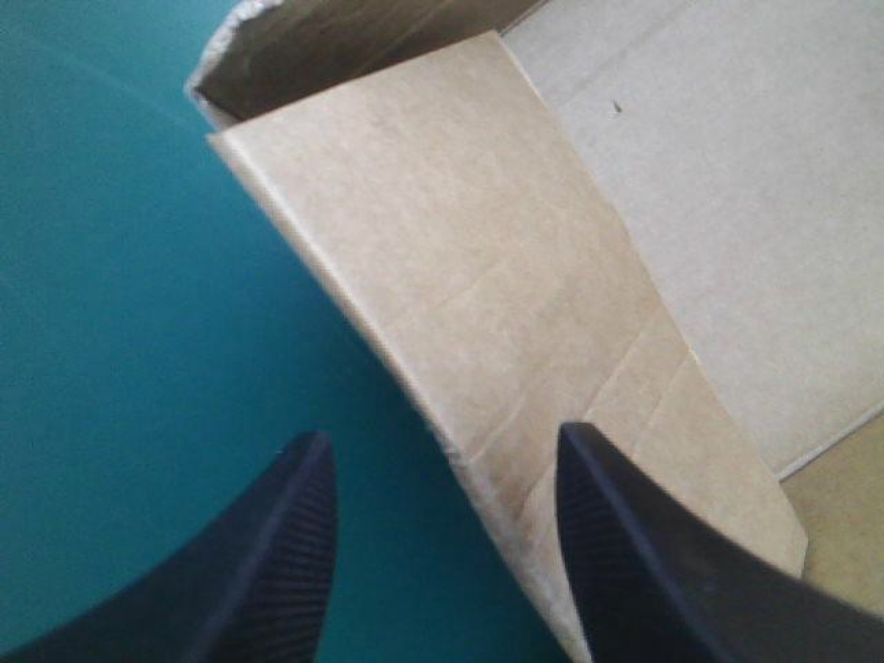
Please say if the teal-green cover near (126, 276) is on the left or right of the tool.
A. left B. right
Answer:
A
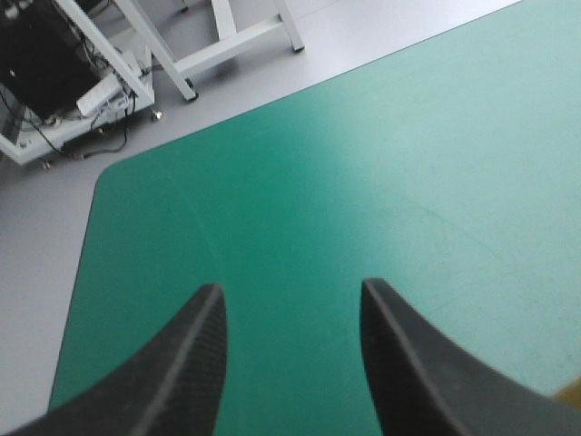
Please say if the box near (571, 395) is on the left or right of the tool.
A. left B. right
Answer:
B
